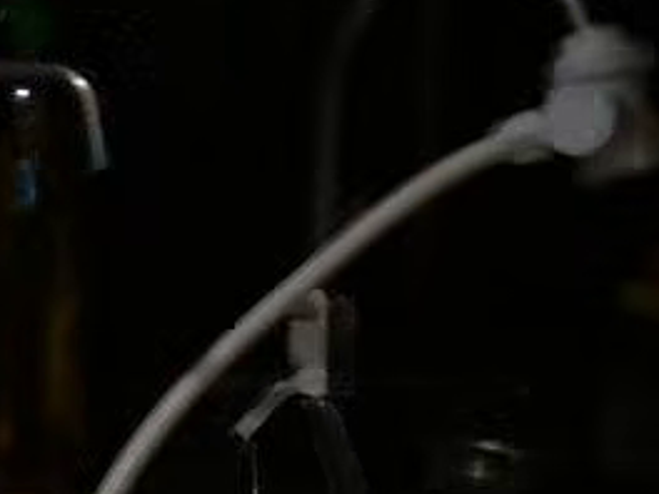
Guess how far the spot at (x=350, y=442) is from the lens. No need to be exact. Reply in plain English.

In this image, the depth of the spot at (x=350, y=442) is roughly 9 cm.

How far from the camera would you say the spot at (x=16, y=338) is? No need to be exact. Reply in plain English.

The spot at (x=16, y=338) appears at a camera distance of 50 cm.

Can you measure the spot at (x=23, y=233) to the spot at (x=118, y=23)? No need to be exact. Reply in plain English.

The spot at (x=118, y=23) lies at a distance from the spot at (x=23, y=233) of about 15 cm.

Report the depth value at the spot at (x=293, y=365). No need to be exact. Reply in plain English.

The camera sees the spot at (x=293, y=365) at a depth of 55 cm.

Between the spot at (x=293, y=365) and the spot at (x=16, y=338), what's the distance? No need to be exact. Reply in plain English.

Between the spot at (x=293, y=365) and the spot at (x=16, y=338), the distance is 15 cm.

